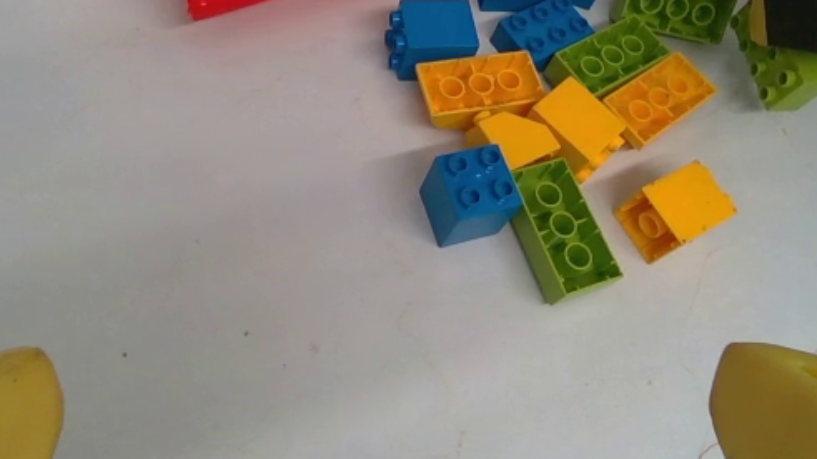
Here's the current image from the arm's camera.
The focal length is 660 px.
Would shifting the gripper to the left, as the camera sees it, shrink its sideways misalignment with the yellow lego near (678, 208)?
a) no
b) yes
a)
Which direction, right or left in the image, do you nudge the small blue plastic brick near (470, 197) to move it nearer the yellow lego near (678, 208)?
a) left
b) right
b)
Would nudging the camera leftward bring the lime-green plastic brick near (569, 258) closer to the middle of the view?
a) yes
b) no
b)
